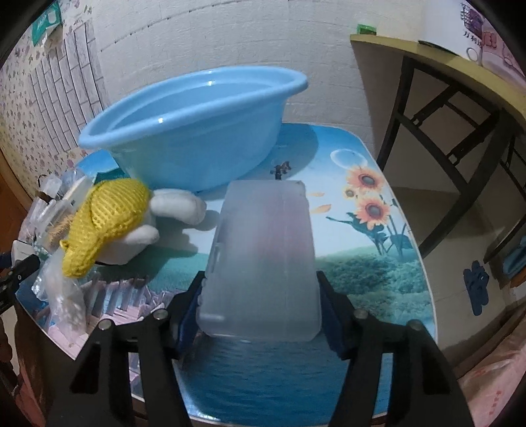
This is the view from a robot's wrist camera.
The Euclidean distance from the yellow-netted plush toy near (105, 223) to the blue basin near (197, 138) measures 8 cm.
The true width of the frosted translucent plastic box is 6 cm.
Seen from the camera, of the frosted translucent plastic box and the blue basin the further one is the blue basin.
